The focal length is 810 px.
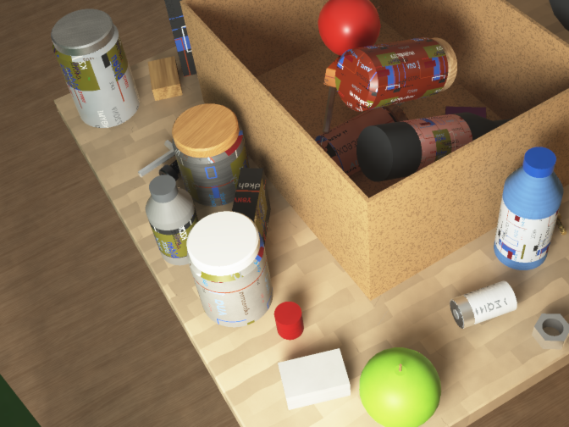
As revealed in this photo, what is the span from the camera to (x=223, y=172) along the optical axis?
3.124 ft

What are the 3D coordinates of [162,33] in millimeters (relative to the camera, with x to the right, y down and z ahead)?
(-417, -617, 2754)

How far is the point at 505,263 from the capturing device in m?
0.904

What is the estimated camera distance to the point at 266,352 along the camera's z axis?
34.09 inches

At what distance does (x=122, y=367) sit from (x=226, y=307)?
3.863 ft

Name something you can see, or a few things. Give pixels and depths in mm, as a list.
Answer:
- hex key [158, 160]: 1050 mm
- bottle [417, 143]: 849 mm

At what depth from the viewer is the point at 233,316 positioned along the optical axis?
86.5 centimetres

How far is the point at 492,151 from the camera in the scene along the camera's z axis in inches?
32.42

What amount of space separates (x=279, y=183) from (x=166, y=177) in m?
0.160

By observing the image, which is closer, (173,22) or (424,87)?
(424,87)

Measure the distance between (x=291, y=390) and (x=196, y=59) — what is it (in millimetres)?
467

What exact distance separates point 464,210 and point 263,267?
0.226 meters

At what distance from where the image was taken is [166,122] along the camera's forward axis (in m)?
1.106

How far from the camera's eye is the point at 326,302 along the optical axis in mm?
898

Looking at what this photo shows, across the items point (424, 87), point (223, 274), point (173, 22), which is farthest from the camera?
point (173, 22)

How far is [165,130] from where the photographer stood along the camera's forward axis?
1.096 metres

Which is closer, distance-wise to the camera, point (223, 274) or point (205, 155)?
point (223, 274)

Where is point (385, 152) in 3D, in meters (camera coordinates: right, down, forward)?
(0.105, -0.063, 0.840)
